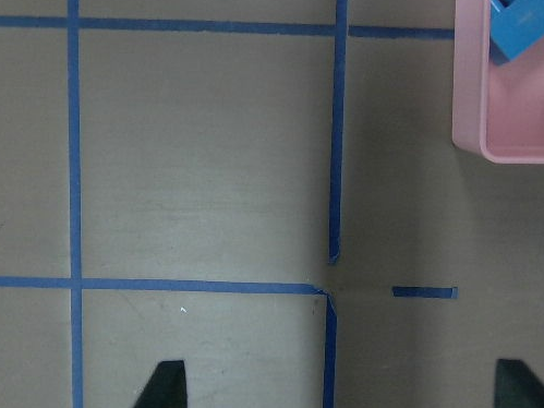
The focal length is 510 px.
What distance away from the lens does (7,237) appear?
500mm

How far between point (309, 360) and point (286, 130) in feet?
0.727

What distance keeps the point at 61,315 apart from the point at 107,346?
5.2 cm

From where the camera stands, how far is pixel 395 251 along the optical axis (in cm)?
47.6

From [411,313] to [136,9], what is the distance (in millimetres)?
378

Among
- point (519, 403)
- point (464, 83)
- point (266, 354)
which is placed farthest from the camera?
point (266, 354)

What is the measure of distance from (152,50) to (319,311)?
0.941ft

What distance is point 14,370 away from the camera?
519 millimetres

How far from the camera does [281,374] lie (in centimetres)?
50.1

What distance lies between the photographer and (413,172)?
464 mm

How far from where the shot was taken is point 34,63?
475 mm

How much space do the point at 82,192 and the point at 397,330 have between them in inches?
12.76

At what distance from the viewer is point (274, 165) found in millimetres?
473

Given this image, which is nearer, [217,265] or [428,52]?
[428,52]

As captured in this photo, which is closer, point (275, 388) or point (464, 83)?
point (464, 83)

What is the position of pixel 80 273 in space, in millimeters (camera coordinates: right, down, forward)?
(-181, 65, 500)

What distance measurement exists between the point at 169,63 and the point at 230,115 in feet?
0.234

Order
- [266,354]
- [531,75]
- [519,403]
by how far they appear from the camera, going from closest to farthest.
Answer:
1. [519,403]
2. [531,75]
3. [266,354]

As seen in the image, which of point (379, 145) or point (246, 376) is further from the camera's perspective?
point (246, 376)

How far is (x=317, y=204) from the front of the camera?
47.5cm

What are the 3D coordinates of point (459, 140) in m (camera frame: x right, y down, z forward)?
(0.162, -0.055, 0.429)

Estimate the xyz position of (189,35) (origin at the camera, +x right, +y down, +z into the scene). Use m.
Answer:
(-0.074, -0.152, 0.461)

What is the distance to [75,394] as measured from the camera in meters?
0.516
